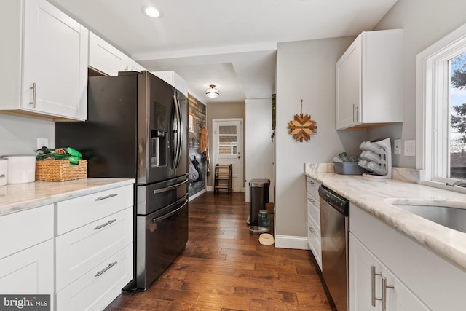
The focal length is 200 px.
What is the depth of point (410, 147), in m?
1.592
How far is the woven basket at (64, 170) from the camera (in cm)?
143.2
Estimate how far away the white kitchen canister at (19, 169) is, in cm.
134.5
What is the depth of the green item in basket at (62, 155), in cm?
150.3
